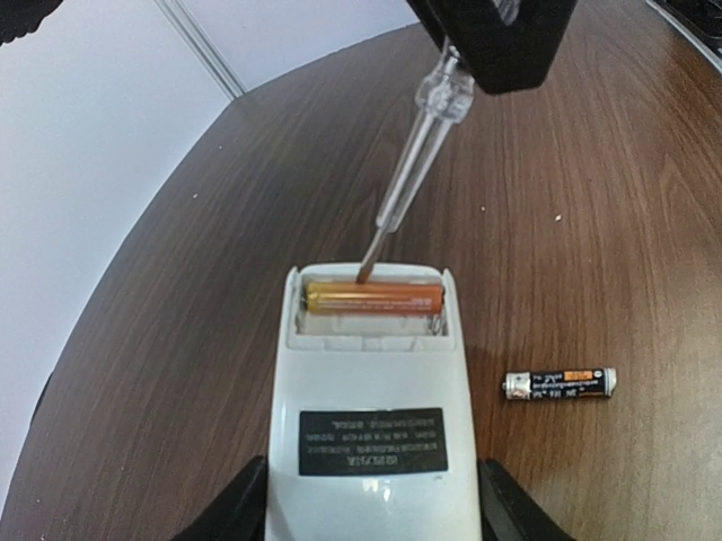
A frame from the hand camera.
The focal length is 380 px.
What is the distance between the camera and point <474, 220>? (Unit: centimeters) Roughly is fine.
Approx. 20 cm
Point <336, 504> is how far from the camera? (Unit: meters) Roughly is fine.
Approx. 0.08 m
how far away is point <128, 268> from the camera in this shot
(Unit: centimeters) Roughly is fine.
Approx. 40 cm
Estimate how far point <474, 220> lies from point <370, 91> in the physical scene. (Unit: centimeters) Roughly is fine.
Approx. 24 cm
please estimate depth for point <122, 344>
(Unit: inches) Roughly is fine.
Approx. 12 in
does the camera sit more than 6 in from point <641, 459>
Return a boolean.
False
